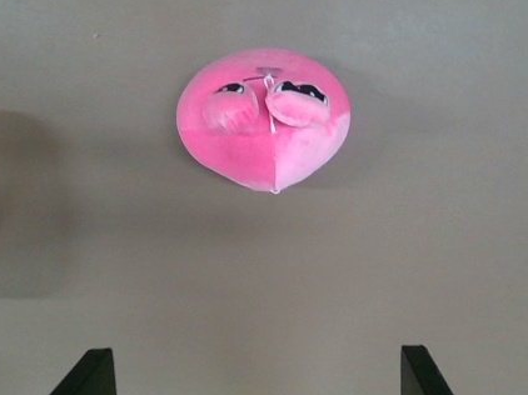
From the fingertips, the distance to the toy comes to 305 millimetres.
